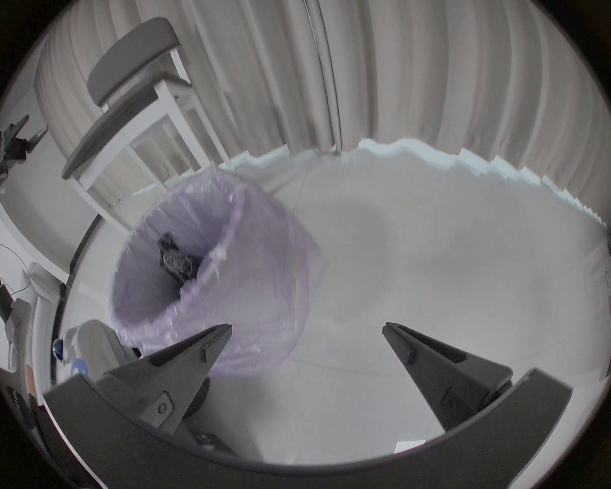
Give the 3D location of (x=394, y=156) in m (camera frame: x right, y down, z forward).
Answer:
(0.336, -0.332, 0.526)

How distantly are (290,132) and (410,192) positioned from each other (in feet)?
1.537

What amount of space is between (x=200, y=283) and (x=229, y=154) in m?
0.842

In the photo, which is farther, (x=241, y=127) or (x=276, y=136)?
(x=276, y=136)

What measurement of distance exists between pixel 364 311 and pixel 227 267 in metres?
0.257

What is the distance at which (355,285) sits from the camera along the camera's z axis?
31.1cm

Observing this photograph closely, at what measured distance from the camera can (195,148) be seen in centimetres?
30.9

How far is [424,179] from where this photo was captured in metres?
0.432

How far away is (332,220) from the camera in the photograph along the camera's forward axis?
414mm

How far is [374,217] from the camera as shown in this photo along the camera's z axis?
39.1cm

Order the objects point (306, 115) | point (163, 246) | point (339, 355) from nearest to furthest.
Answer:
point (163, 246) < point (339, 355) < point (306, 115)

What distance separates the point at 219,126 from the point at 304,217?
633mm

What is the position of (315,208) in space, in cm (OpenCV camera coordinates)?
(2.9, -10.1, 45.0)

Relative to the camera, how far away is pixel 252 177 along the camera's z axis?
2.069ft

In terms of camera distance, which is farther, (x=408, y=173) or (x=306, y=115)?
(x=306, y=115)

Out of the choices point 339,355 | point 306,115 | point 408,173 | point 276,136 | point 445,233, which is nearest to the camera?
point 339,355

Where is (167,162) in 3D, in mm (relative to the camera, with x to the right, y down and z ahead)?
(-845, -506, 756)

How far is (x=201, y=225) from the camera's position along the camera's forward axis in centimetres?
24.4

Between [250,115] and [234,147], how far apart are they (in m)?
0.224

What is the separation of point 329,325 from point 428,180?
20.36 inches

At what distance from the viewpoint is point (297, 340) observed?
27.6cm

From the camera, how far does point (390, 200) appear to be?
0.412m

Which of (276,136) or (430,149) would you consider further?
(276,136)
